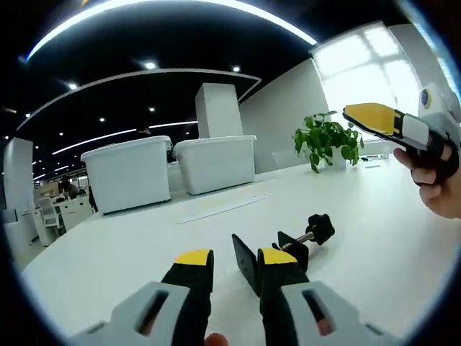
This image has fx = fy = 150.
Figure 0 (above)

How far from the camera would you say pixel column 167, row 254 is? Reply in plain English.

From the lens, pixel column 167, row 254 is about 0.6ft away.

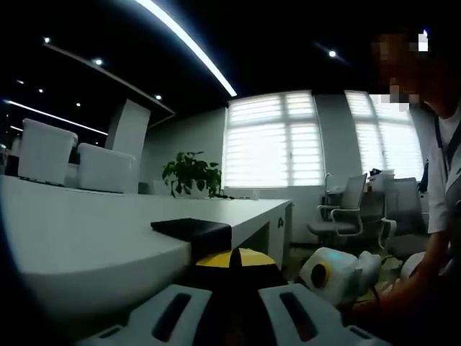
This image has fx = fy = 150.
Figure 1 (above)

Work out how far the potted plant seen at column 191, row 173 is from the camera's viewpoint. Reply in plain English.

The distance between the lens and the potted plant seen at column 191, row 173 is 3.2ft.

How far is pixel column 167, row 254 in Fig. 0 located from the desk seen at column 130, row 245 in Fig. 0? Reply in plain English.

Measured in 3D, the distance from pixel column 167, row 254 in Fig. 0 to the desk seen at column 130, row 245 in Fig. 0 is 0.3ft.

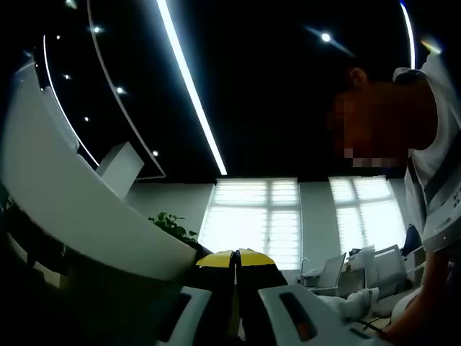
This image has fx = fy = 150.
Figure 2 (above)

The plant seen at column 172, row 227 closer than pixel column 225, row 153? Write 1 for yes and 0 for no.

1

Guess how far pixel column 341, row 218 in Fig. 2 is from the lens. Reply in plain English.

The distance between the lens and pixel column 341, row 218 in Fig. 2 is 7.1ft.

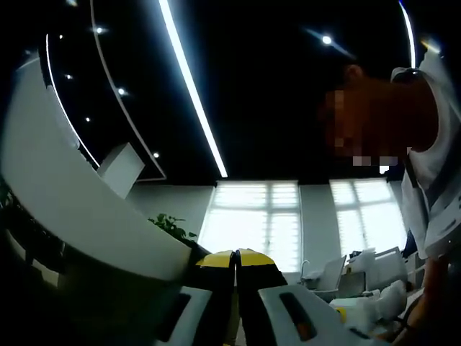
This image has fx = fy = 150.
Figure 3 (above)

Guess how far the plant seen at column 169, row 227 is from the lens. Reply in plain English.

The estimated depth of the plant seen at column 169, row 227 from the camera is 3.0ft.

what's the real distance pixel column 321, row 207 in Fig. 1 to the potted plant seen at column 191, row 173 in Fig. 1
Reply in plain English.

Measured in 3D, the distance from pixel column 321, row 207 in Fig. 1 to the potted plant seen at column 191, row 173 in Fig. 1 is 4.8ft.

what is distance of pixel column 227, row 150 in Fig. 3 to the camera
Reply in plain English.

From the lens, pixel column 227, row 150 in Fig. 3 is about 9.8ft away.

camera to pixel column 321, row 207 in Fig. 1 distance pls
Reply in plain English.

Pixel column 321, row 207 in Fig. 1 sits 5.1ft from the camera.

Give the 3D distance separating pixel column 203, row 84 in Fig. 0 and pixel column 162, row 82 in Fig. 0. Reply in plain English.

Pixel column 203, row 84 in Fig. 0 and pixel column 162, row 82 in Fig. 0 are 3.1ft apart.

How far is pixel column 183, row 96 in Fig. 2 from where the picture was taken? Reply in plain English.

As far as I can tell, pixel column 183, row 96 in Fig. 2 is 7.3ft from the camera.

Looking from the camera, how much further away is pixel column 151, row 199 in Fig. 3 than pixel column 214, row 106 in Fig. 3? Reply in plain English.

The distance from the camera to pixel column 151, row 199 in Fig. 3 exceeds that to pixel column 214, row 106 in Fig. 3 by 3.7ft.

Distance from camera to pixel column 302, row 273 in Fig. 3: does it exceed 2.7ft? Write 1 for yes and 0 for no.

1

